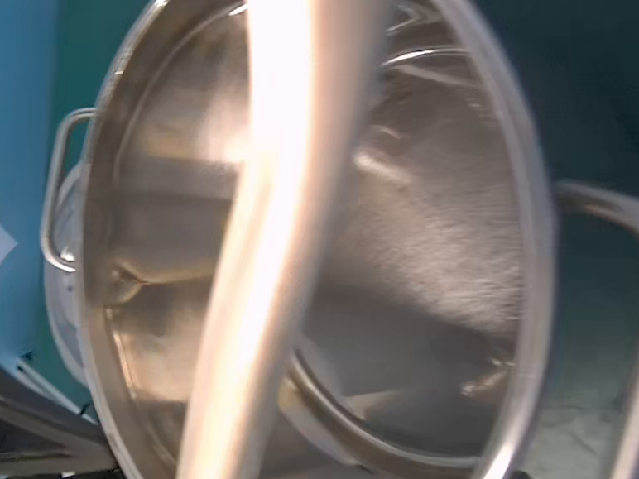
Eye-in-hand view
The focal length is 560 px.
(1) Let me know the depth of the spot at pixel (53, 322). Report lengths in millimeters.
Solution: 674 millimeters.
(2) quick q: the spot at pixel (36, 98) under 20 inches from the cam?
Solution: No.
